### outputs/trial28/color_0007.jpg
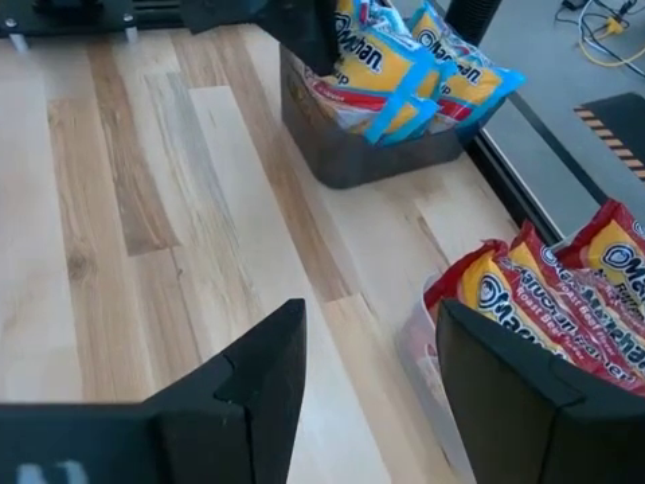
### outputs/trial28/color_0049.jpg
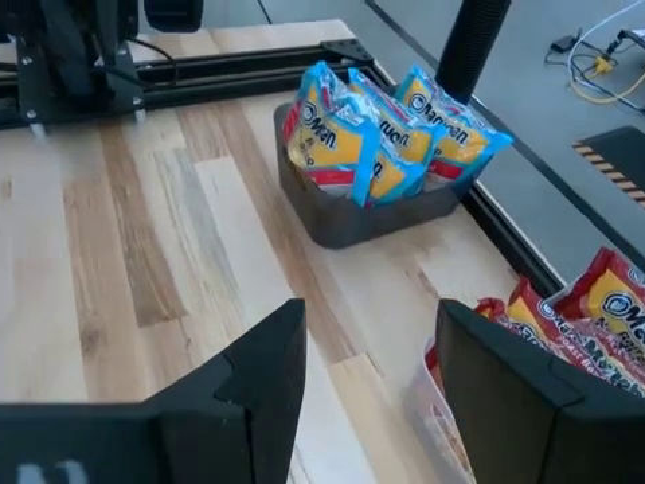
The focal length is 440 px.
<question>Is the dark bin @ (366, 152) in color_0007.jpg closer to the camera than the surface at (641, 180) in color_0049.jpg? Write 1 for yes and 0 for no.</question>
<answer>1</answer>
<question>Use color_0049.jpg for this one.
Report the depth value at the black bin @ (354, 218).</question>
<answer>15.5 in</answer>
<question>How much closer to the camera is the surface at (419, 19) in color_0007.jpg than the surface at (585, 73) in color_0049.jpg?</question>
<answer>87.2 in</answer>
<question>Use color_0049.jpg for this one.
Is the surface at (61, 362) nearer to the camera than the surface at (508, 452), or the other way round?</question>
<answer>the surface at (508, 452)</answer>
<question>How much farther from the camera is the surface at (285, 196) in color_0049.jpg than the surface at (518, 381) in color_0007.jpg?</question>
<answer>16.1 in</answer>
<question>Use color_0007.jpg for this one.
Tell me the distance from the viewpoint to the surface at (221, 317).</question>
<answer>13.2 in</answer>
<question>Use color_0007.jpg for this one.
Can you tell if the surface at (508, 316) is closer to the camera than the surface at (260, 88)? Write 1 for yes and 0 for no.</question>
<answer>1</answer>
